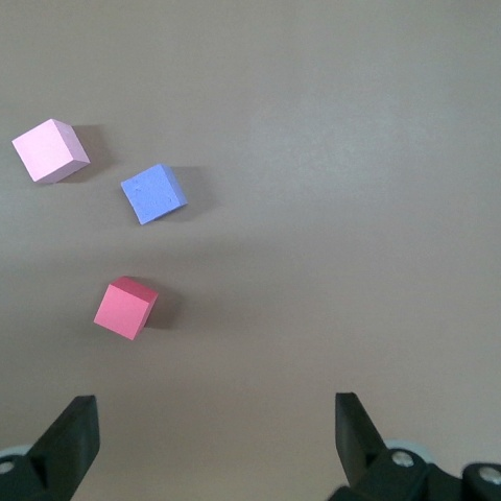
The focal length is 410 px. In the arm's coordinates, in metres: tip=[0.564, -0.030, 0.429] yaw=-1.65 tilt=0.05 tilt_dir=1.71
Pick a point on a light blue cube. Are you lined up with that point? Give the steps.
Light blue cube: at (152, 192)
Where the gripper would land: (249, 255)
Error right in the image ≈ -0.120 m
Error up in the image ≈ 0.091 m
Image right, in the arm's axes = (cos(yaw), sin(yaw)) = (cos(-1.65), sin(-1.65)) = (-0.079, -0.997)
Image up, in the arm's axes = (-sin(yaw), cos(yaw)) = (0.997, -0.079)
Move = error right · image right + error up · image up = -0.120 · (-0.079, -0.997) + 0.091 · (0.997, -0.079) = (0.100, 0.112) m
New position = tip + move = (0.564, -0.030) + (0.100, 0.112) = (0.664, 0.082) m
Length of the move = √(0.100² + 0.112²) = 0.150 m
Lined up (within 0.02 m)? 0.150 ≥ 0.02, so no
